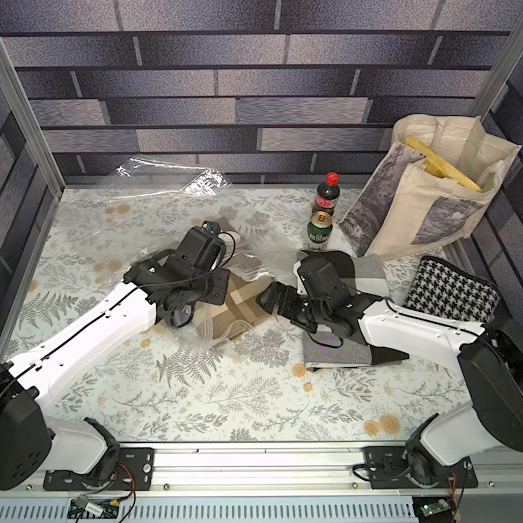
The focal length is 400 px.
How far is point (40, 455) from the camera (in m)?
0.46
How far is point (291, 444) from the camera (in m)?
0.80
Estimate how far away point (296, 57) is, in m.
0.97
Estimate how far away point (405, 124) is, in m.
1.03
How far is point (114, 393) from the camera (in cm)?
84.7
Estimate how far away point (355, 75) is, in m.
1.00
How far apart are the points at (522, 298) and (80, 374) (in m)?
0.96
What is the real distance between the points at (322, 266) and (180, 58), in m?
0.61
